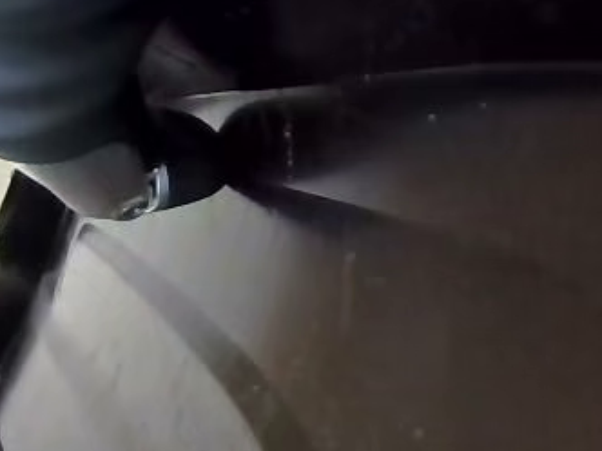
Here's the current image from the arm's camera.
the depth at the surface at (182, 115) in centimeters?
Answer: 11.3 centimetres
How far does the camera sit from the surface at (109, 153) in centimeters?
Answer: 9.9 centimetres
Is it the surface at (559, 355) or the surface at (296, 198) that's closer to the camera?
Answer: The surface at (559, 355)
depth check: the surface at (285, 78) vs the surface at (555, 341), which is farther
Answer: The surface at (285, 78)
What is the Euclidean distance between the surface at (555, 341) and the surface at (109, 153) in centimeters?
Answer: 7.7 centimetres
Measure the straight-line distance from the surface at (559, 355) to the surface at (296, 198). Answer in centimeters.
Answer: 5.8 centimetres
